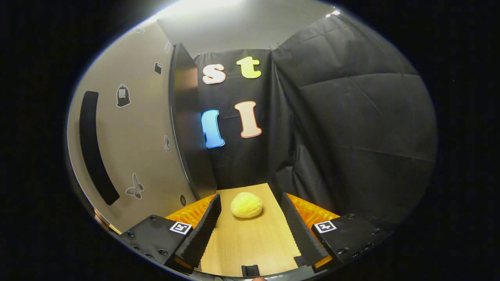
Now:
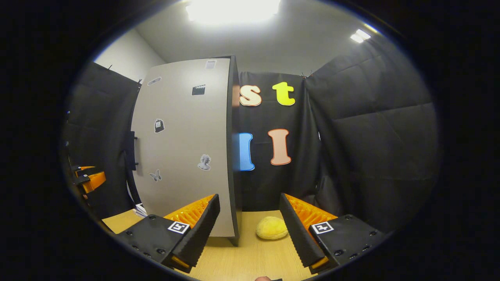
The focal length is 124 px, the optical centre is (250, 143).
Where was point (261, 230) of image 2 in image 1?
[234, 208]
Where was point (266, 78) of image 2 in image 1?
[230, 55]
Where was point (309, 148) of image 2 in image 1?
[280, 118]
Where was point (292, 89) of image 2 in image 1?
[257, 62]
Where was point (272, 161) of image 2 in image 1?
[242, 134]
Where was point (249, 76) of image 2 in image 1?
[212, 56]
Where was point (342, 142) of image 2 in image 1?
[311, 109]
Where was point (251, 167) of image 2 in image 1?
[221, 142]
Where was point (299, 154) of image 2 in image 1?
[270, 124]
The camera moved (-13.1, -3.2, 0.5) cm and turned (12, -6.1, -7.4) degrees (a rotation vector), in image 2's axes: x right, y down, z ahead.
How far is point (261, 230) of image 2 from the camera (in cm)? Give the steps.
Same point in image 1: (234, 208)
Lens distortion: too large to triangulate
Depth ≈ 44.7 cm
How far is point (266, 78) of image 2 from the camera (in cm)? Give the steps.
Same point in image 1: (230, 55)
Lens distortion: too large to triangulate
Depth ≈ 105.3 cm
